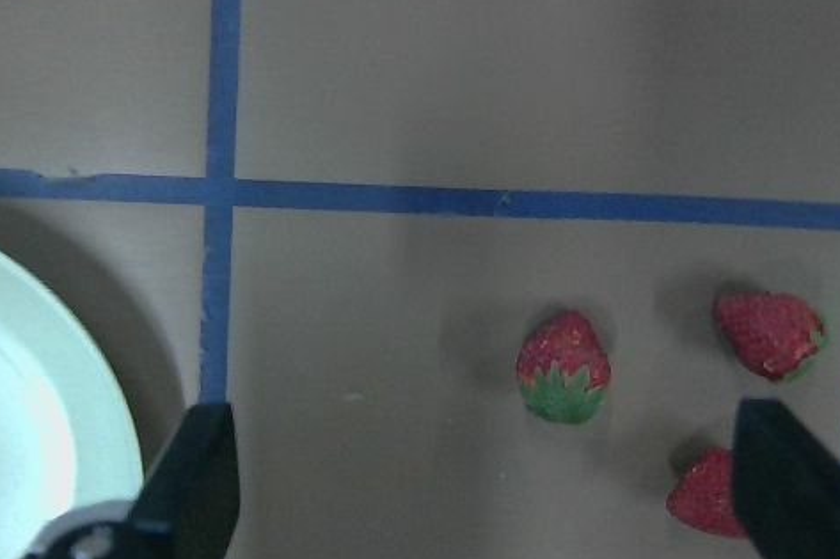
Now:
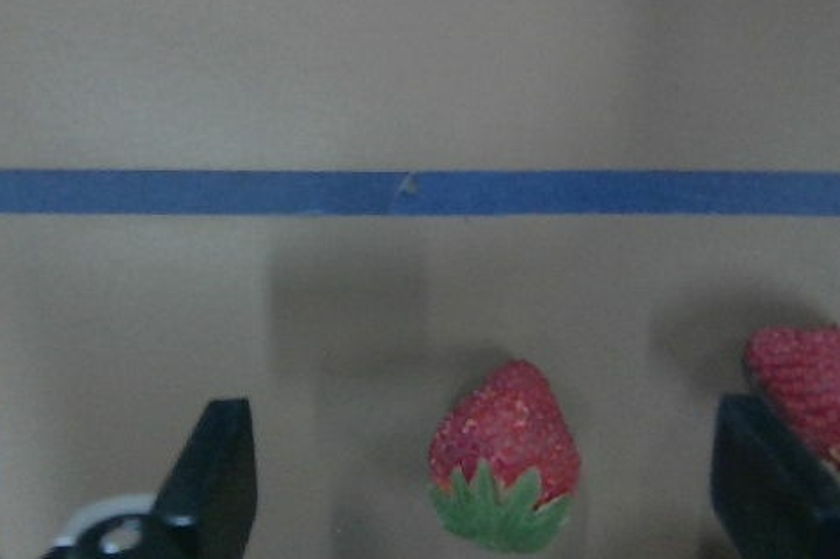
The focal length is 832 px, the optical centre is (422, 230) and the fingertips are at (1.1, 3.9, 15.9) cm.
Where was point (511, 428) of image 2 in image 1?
[571, 345]
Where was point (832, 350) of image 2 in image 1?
[766, 305]
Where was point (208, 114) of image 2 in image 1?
[383, 149]
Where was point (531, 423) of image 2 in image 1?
[582, 343]
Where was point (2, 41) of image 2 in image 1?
[263, 100]
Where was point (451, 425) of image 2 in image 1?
[532, 344]
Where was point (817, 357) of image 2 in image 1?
[757, 309]
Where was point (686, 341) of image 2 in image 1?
[676, 302]
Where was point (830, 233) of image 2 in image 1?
[766, 236]
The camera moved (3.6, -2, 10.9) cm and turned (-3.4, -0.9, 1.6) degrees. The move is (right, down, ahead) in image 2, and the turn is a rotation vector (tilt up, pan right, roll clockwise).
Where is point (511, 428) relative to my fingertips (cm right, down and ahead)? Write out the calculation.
Match in image 1: (571, 345)
Lens distortion: small
Corrected for the turn = (571, 345) rotated by (3.4, 0.9, -1.6) degrees = (586, 291)
Parallax in y = 291 - 428 = -137 px
Pixels from centre = 291 - 230 = 61 px
Depth = (focal length * move down - pixels from centre * move ahead) / parallax = (832 * (-2) - 61 * 10.9) / (-137) = (-1664 - 664.9) / (-137) = -2328.9 / (-137) = 17.0 cm
Right of the camera = (x - centre x) * depth / focal length = (511 - 422) * 17.0 / 832 = 1.8 cm
Down from the camera = (y - centre y) * depth / focal length = (428 - 230) * 17.0 / 832 = 4.0 cm
Offset = (right, down, depth) - fingertips = (1.8, 4.0, 17.0) - (1.1, 3.9, 15.9) = (0.7, 0.1, 1.1) cm
Between the fingers? maybe
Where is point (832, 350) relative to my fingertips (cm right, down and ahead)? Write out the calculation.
Match in image 1: (766, 305)
Lens distortion: small
Corrected for the turn = (766, 305) rotated by (3.4, 0.9, -1.6) degrees = (782, 246)
Parallax in y = 246 - 350 = -104 px
Pixels from centre = 246 - 230 = 16 px
Depth = (focal length * move down - pixels from centre * move ahead) / parallax = (832 * (-2) - 16 * 10.9) / (-104) = (-1664 - 174.4) / (-104) = -1838.4 / (-104) = 17.7 cm
Right of the camera = (x - centre x) * depth / focal length = (832 - 422) * 17.7 / 832 = 8.7 cm
Down from the camera = (y - centre y) * depth / focal length = (350 - 230) * 17.7 / 832 = 2.6 cm
Offset = (right, down, depth) - fingertips = (8.7, 2.6, 17.7) - (1.1, 3.9, 15.9) = (7.6, -1.3, 1.8) cm
Between the fingers? no
